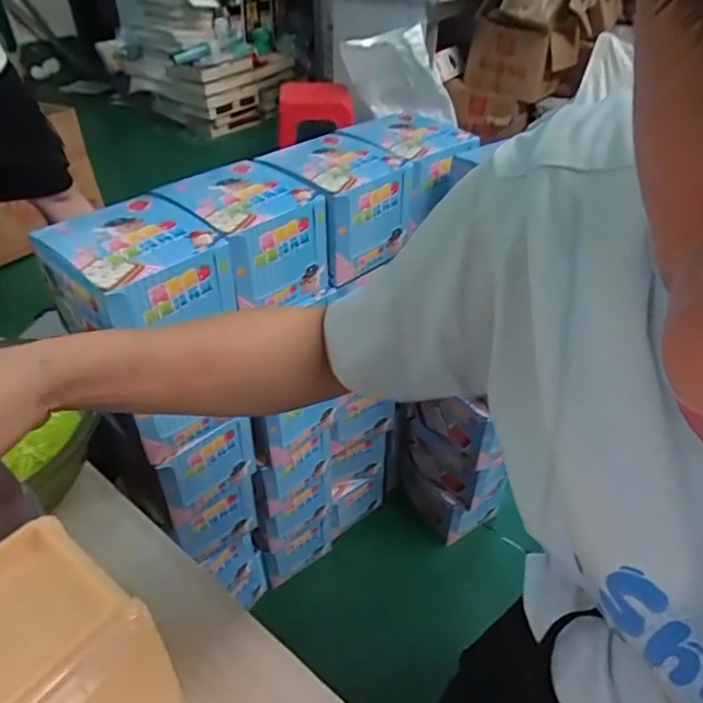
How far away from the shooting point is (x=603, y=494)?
0.280 m

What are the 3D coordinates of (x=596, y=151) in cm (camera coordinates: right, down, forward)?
(10.5, -8.5, 23.7)

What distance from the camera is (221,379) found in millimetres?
372

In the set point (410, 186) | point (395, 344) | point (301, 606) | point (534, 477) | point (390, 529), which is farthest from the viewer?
point (390, 529)

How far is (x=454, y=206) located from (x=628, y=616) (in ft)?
0.717

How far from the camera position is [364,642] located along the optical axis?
1.024 meters

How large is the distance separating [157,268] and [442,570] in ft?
2.889

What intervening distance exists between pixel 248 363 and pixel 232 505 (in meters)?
0.536

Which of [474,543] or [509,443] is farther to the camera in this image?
[474,543]

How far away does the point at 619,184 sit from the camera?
22.8cm

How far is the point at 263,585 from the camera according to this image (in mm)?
1073

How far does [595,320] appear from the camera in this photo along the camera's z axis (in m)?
0.249

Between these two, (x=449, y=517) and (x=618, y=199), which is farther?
(x=449, y=517)

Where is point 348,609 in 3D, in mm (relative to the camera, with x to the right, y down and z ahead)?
(-6, 501, 1078)

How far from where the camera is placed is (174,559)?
0.465m

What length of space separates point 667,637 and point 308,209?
56.3 cm

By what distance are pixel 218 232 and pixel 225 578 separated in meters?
0.611

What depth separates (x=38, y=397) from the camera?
29.6 cm

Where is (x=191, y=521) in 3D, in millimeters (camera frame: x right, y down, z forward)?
(-227, 242, 791)

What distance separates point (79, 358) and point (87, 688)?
163 millimetres

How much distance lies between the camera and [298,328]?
1.337 feet

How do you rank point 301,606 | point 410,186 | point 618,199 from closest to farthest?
point 618,199
point 410,186
point 301,606

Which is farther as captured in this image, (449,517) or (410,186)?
(449,517)
